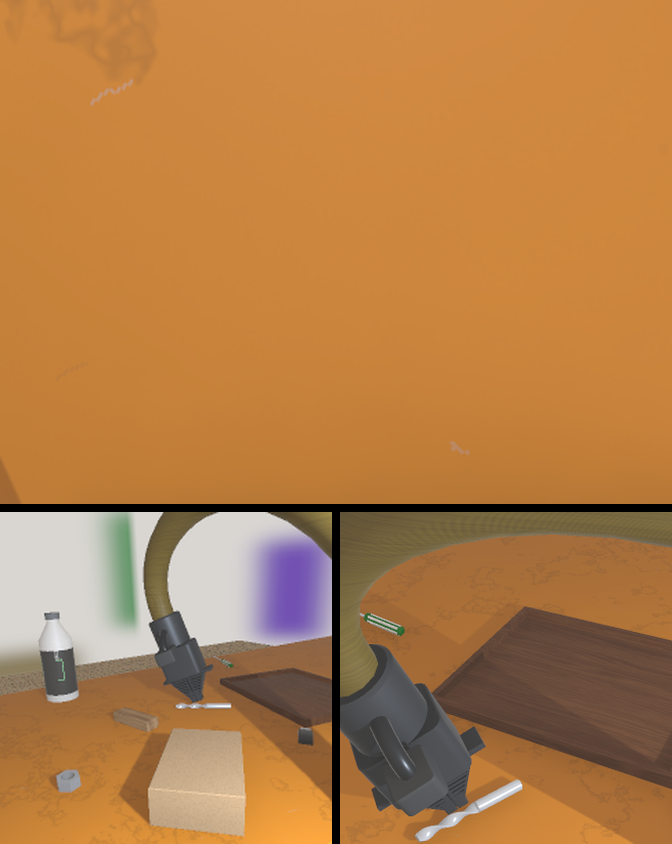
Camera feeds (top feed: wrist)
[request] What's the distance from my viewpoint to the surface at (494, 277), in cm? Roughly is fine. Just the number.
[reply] 10
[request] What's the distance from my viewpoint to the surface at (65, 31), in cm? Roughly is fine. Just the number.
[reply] 13
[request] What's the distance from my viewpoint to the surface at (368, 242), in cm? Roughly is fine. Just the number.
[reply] 11
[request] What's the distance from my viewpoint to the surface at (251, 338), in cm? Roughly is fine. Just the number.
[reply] 12
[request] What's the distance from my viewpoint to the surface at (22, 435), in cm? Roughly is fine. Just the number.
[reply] 14
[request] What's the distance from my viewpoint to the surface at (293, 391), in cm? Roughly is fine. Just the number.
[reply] 12
